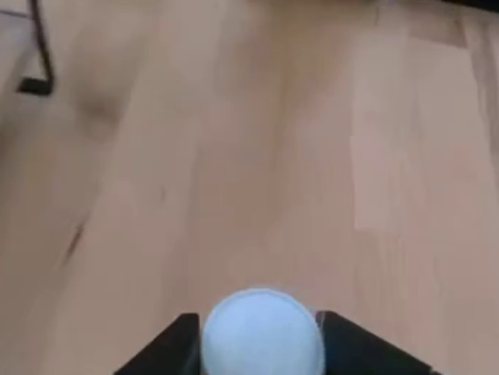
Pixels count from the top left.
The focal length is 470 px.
Question: Where is the small white-capped bottle left-right relative to the gripper fingers, and how far, in centimetres? Use signs: + is left.
Answer: 0.3

